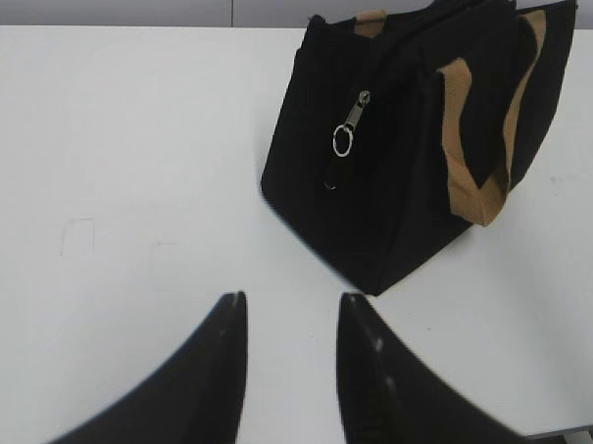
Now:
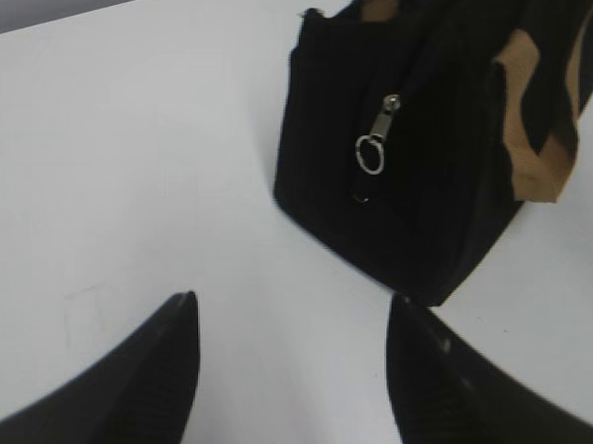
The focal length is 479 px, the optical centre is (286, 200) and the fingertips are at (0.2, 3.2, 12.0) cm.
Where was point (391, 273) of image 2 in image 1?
[343, 258]
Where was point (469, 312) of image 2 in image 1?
[401, 306]
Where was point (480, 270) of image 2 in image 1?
[418, 276]
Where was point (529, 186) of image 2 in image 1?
[462, 199]
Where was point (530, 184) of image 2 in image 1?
[462, 197]
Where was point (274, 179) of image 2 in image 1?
[264, 165]
